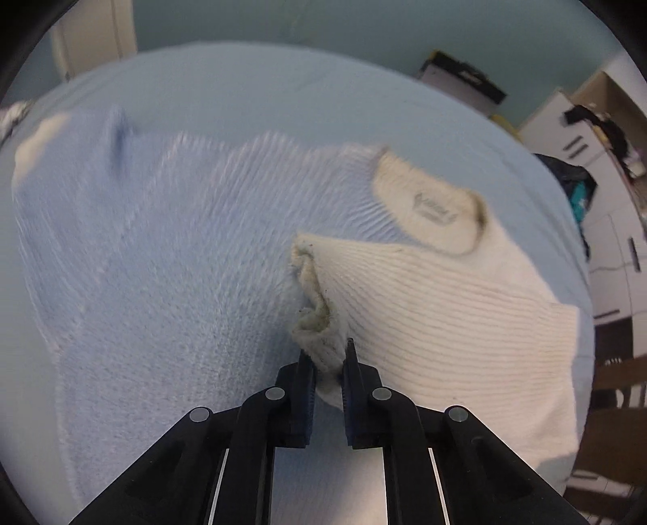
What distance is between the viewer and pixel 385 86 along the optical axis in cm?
27.0

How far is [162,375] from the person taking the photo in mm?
121

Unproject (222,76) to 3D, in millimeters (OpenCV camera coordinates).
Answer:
(-134, -255, 216)

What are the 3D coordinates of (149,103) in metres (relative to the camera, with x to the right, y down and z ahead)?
(-0.215, -0.209, 0.183)

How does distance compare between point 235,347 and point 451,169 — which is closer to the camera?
point 235,347

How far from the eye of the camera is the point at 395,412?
66 mm

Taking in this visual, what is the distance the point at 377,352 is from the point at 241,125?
0.751 ft

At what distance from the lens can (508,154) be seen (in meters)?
0.301

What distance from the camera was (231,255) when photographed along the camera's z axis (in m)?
0.160

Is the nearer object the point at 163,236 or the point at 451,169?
the point at 163,236

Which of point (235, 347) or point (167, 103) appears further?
point (167, 103)

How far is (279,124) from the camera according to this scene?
0.676 ft

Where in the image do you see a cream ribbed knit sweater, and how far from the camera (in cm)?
(445, 307), 16.0 cm

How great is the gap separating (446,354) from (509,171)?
13.09 inches

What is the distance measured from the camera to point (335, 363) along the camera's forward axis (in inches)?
3.94

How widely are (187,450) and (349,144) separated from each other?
0.817 feet

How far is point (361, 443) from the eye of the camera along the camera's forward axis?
64mm

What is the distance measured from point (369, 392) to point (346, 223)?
13.0 centimetres
